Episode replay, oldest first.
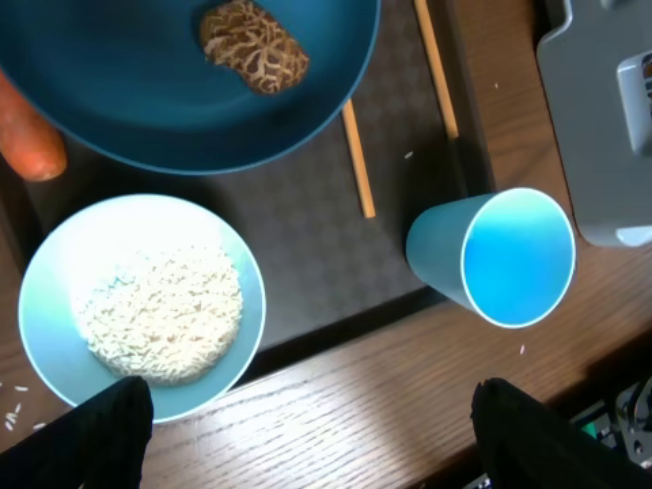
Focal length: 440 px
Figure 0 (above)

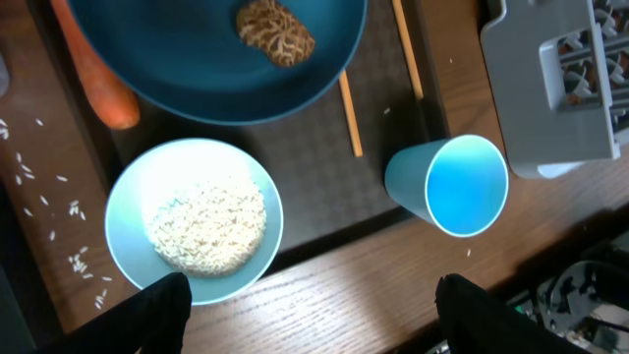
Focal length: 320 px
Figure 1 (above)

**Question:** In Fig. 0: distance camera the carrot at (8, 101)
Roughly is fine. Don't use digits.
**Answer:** eight inches

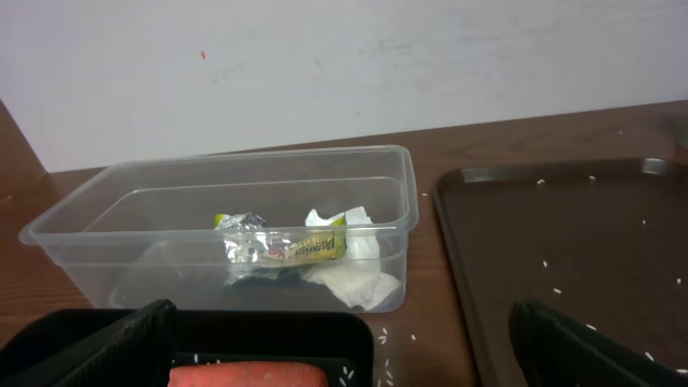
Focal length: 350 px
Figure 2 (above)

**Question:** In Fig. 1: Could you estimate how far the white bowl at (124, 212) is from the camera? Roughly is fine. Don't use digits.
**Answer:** nine inches

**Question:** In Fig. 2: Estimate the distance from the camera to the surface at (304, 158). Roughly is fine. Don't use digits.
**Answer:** fourteen inches

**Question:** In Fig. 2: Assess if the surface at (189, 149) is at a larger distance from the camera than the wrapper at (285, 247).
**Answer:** yes

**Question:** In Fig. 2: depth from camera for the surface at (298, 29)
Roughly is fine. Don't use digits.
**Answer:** twenty-one inches

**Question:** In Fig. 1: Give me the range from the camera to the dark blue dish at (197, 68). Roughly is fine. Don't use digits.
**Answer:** ten inches

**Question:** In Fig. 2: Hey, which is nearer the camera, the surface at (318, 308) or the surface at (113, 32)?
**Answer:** the surface at (318, 308)

